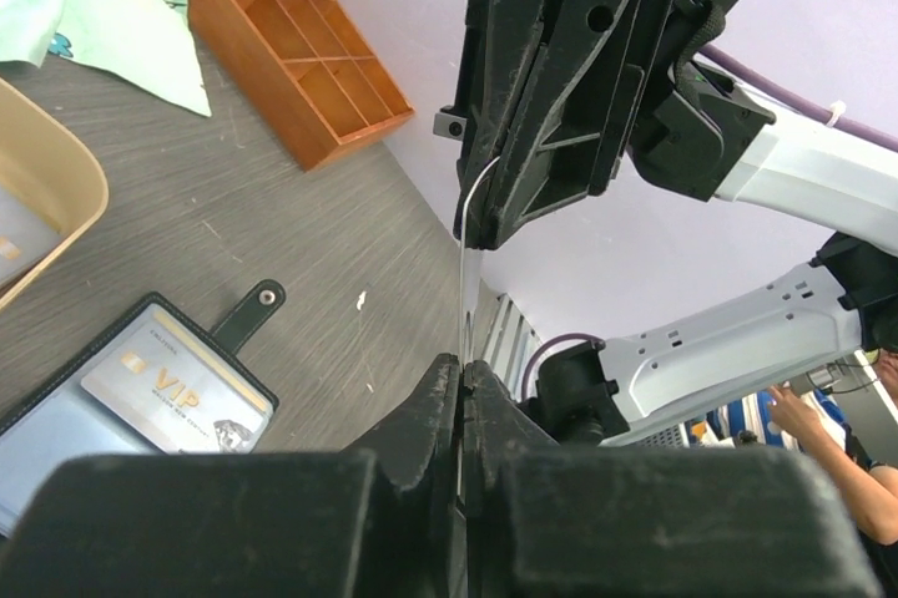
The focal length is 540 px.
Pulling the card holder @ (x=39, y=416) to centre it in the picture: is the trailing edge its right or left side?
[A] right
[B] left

B

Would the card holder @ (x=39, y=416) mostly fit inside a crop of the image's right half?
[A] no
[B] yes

A

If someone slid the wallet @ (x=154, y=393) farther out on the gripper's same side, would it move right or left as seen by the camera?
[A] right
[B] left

B

